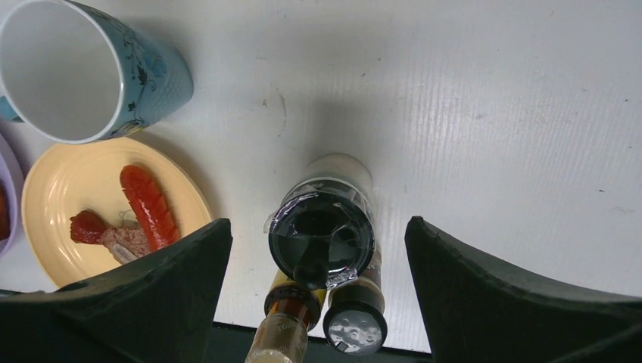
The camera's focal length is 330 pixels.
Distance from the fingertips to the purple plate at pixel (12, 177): 0.330 metres.
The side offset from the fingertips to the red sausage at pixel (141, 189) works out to 0.159 metres to the left.
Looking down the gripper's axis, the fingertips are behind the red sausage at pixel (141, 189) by 0.099 metres.
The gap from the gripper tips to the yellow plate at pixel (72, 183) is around 0.295 metres.
